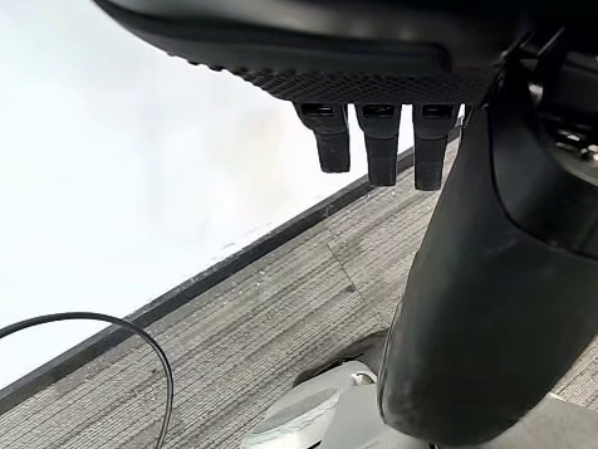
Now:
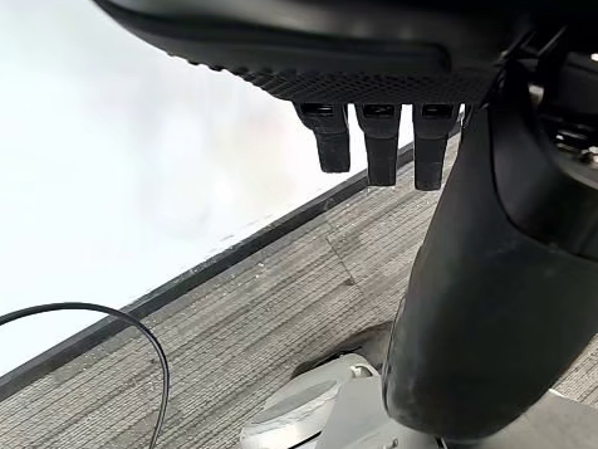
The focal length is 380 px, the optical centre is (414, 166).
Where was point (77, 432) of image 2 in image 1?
[78, 443]
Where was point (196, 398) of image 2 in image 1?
[198, 408]
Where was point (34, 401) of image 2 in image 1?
[36, 413]
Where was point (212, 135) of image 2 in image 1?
[211, 142]
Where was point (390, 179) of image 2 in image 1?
[390, 180]
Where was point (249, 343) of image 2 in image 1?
[250, 352]
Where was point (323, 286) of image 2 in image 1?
[324, 293]
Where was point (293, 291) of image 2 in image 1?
[294, 298]
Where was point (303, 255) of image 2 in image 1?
[304, 263]
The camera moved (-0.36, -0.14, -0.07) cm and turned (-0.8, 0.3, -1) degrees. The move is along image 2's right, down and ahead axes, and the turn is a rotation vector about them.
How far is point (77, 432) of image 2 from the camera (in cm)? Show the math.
Match in image 1: (78, 443)
Lens distortion: small
With the camera's turn undone = (78, 443) rotated by (0.8, -0.3, 1) degrees = (73, 430)
Shift in x = 73 - 77 = -4 px, too small to triangulate
Depth ≈ 51.7 cm
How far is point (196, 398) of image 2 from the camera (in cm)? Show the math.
Match in image 1: (198, 408)
Lens distortion: small
With the camera's turn undone = (198, 408) rotated by (0.8, -0.3, 1) degrees = (193, 398)
Shift in x = 193 - 196 = -3 px, too small to triangulate
Depth ≈ 55.2 cm
